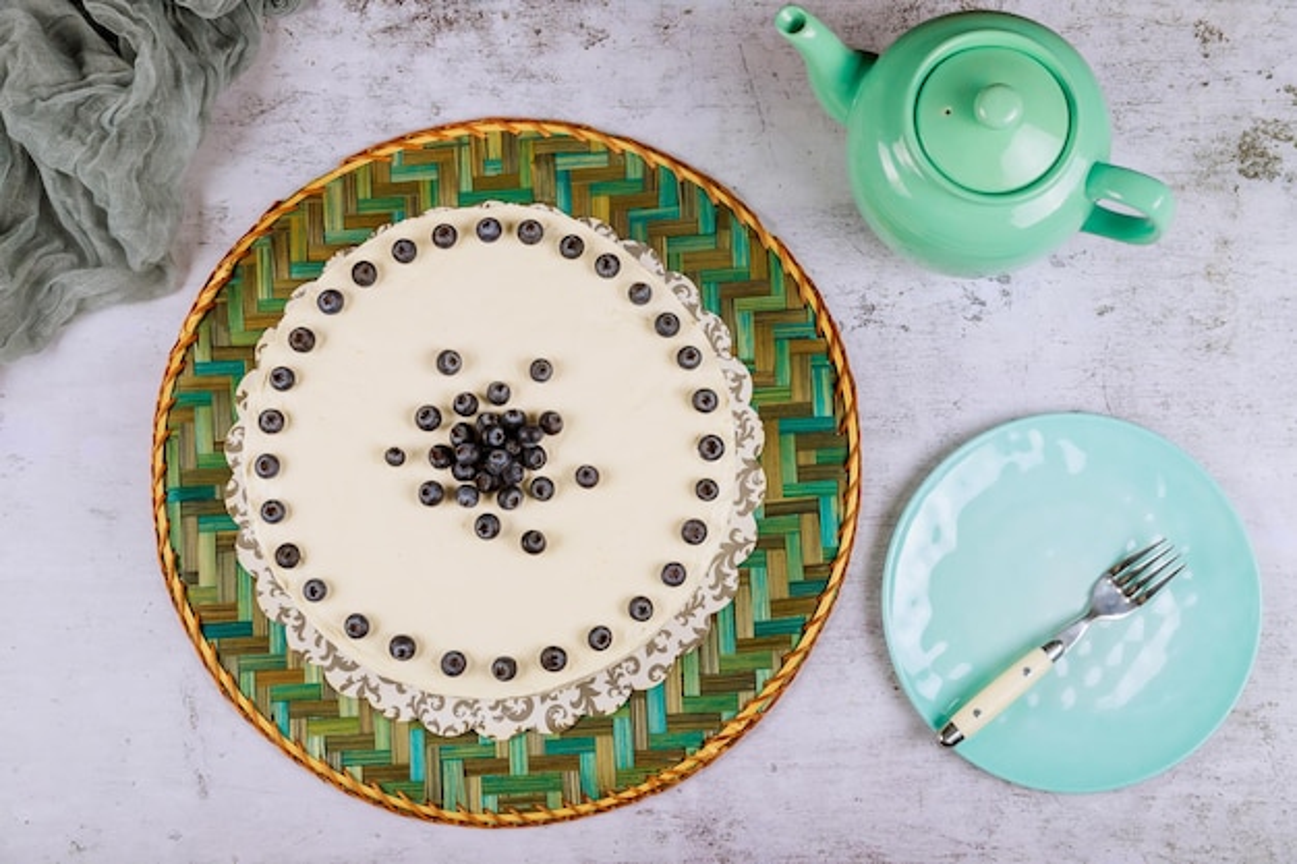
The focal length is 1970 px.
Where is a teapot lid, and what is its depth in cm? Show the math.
Position in the image: (991, 119)
Endpoints: (916, 102), (1065, 135)
Apparent size = sqrt((1065 - 916)^2 + (135 - 102)^2) = 153 px
Real size: about 7.2 cm
Distance from the camera = focal length * real size / apparent size = 1970 * 7.2 / 153 = 92.7 cm
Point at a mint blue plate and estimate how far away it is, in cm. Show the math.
Position in the image: (1041, 577)
Endpoints: (941, 465), (1206, 738)
Apparent size = sqrt((1206 - 941)^2 + (738 - 465)^2) = 380 px
Real size: about 20.5 cm
Distance from the camera = focal length * real size / apparent size = 1970 * 20.5 / 380 = 106.3 cm
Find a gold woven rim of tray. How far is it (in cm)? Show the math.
Position in the image: (581, 193)
Endpoints: (158, 436), (854, 398)
Apparent size = sqrt((854 - 158)^2 + (436 - 398)^2) = 697 px
Real size: about 37.7 cm
Distance from the camera = focal length * real size / apparent size = 1970 * 37.7 / 697 = 106.6 cm
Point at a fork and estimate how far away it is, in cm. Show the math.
Position in the image: (1041, 659)
Endpoints: (941, 742), (1173, 548)
Apparent size = sqrt((1173 - 941)^2 + (742 - 548)^2) = 302 px
Real size: about 16.2 cm
Distance from the camera = focal length * real size / apparent size = 1970 * 16.2 / 302 = 105.7 cm
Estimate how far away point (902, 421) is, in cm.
108.2
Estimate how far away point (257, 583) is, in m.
1.057
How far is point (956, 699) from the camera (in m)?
1.058
